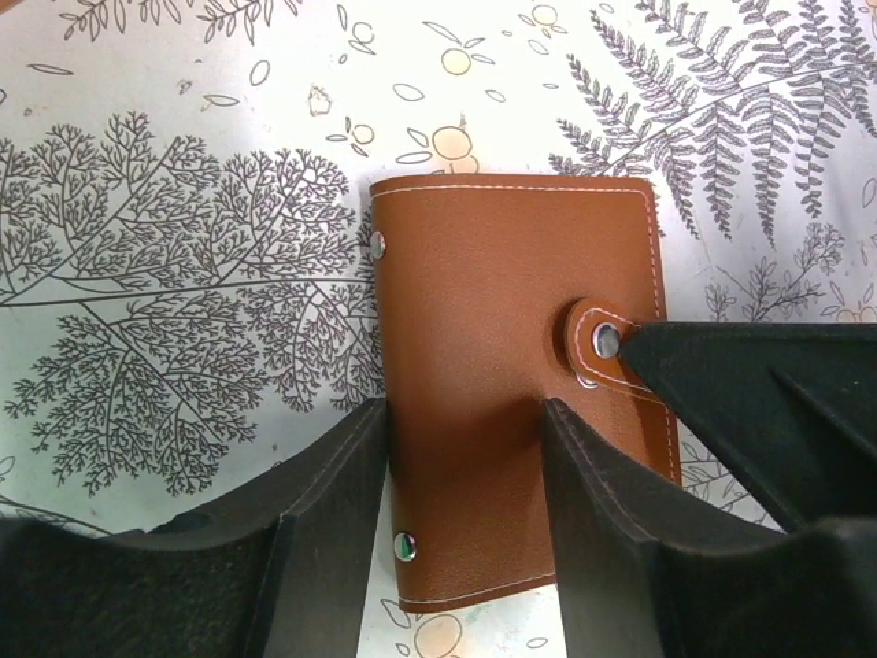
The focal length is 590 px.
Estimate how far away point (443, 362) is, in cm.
14.2
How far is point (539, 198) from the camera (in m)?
0.152
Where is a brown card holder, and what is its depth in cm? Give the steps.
Location: (517, 263)
Edge pixels: (513, 176), (542, 585)
Apparent span = sqrt((542 - 513)^2 + (585 - 176)^2) = 410 px
True span: about 10.5 cm
Depth = focal length * true span / apparent span = 590 * 10.5 / 410 = 15.1 cm
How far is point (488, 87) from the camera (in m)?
0.169
